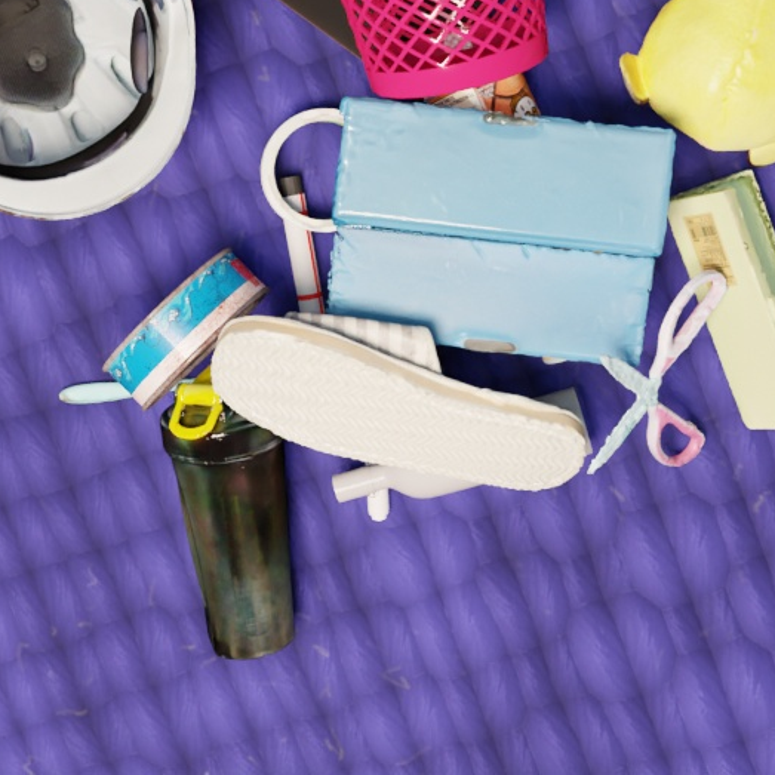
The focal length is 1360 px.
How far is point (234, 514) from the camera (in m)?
0.984
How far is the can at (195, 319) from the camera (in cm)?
100.8
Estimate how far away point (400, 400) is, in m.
0.938
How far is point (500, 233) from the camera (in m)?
0.921
